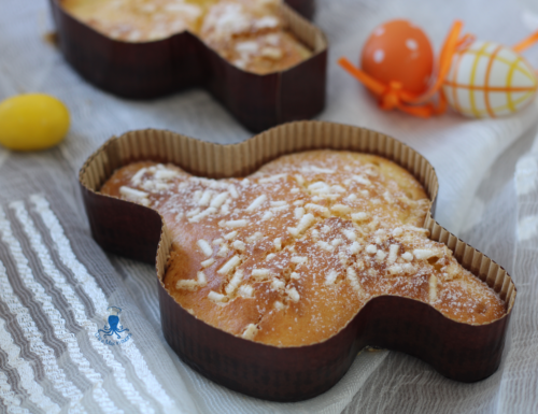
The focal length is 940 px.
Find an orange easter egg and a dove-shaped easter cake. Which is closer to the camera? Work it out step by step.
Orange easter egg: pixel (399, 56), depth ≈ 50.0 cm
Dove-shaped easter cake: pixel (296, 254), depth ≈ 38.8 cm
Compare the depths: 38.8 < 50.0
Answer: dove-shaped easter cake
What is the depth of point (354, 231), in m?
0.40
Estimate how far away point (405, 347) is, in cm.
38.9
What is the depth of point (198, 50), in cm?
51.8
